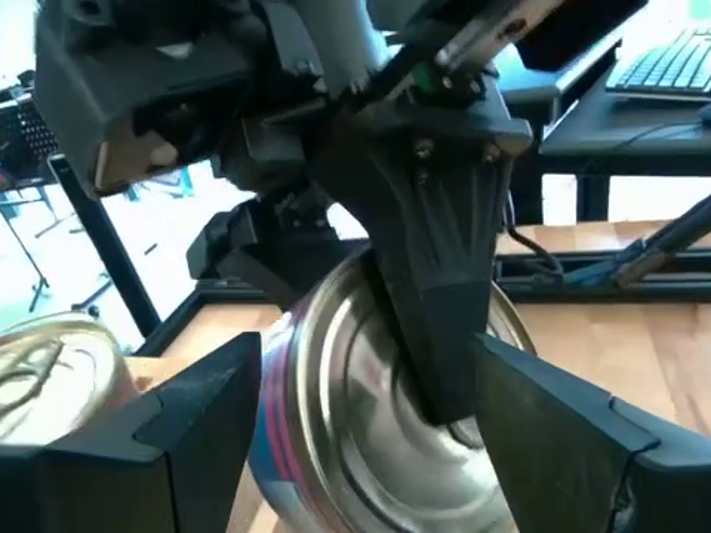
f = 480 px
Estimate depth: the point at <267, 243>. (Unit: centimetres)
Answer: It's roughly 18 centimetres from the lens.
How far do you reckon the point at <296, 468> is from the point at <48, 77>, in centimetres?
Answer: They're about 12 centimetres apart.
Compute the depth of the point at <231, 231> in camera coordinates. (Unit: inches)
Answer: 7 inches or so.
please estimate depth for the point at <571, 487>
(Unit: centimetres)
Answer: The depth is 7 centimetres.
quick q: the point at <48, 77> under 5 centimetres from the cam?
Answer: No
